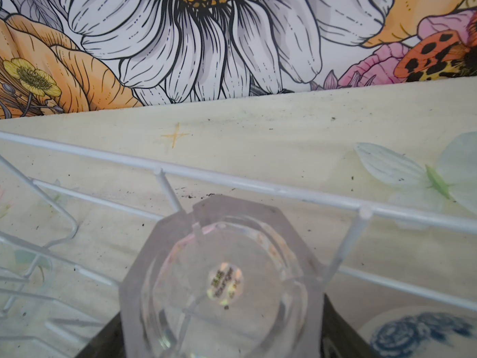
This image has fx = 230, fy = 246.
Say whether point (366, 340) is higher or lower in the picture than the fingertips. lower
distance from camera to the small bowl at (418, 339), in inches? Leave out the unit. 4.0
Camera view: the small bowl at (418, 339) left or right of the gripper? right
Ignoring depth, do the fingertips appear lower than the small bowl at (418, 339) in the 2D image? no
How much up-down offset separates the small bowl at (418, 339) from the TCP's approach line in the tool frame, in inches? down by 0.5
